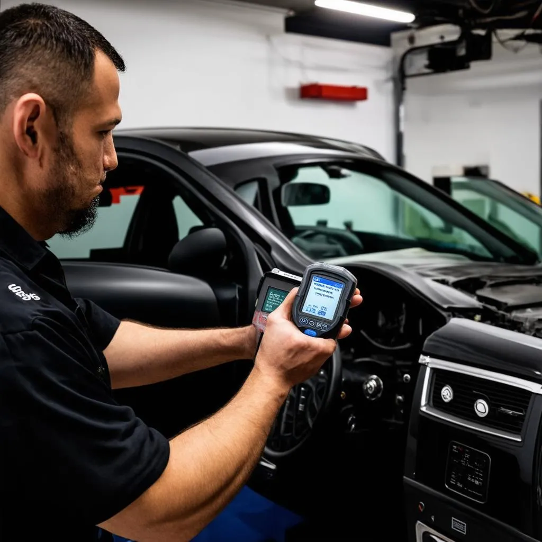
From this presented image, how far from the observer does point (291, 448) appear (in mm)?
2221

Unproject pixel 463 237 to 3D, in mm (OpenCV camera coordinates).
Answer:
(785, -137, 3135)

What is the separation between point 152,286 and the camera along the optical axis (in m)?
2.50

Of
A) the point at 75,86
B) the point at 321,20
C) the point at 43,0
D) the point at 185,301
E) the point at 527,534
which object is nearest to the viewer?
the point at 75,86

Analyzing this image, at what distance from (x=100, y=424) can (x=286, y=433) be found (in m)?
1.25

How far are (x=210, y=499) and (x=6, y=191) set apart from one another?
1.88 feet

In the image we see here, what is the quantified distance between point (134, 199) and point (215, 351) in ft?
4.71

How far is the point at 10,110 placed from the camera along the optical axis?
1.16 m

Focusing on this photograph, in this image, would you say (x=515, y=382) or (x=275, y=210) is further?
(x=275, y=210)

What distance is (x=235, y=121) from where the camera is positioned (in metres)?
7.83

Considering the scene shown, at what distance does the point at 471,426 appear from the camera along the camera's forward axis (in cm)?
183

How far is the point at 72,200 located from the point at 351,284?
0.51m

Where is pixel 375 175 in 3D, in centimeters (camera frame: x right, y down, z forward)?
(42, -38, 308)

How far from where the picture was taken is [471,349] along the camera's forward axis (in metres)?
1.87

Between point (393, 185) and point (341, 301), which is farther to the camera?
point (393, 185)

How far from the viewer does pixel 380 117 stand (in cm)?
935

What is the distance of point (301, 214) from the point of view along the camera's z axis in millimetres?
3021

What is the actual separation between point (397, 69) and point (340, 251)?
7.11 m

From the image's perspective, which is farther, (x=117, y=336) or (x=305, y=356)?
(x=117, y=336)

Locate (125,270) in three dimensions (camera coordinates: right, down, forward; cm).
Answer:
(-49, 0, 259)

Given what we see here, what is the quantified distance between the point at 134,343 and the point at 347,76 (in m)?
7.75

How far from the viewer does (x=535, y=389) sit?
1.70m

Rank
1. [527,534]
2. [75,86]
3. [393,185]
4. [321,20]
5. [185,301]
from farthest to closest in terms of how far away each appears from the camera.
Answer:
[321,20], [393,185], [185,301], [527,534], [75,86]
